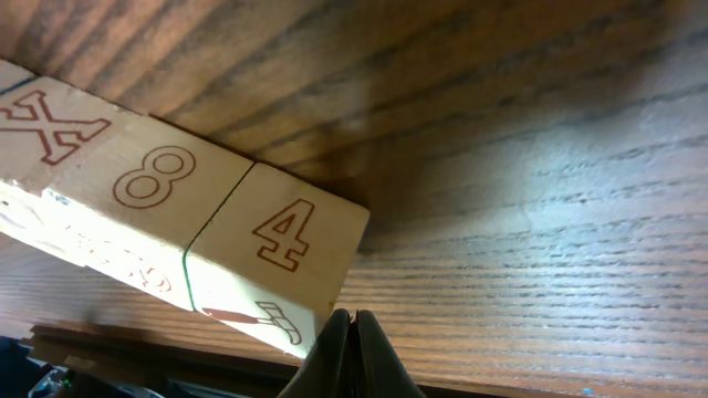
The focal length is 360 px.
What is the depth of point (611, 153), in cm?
6.1
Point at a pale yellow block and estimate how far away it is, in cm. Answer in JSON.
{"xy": [273, 248], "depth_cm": 7.8}
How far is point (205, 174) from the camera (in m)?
0.085
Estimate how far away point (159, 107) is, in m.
0.087
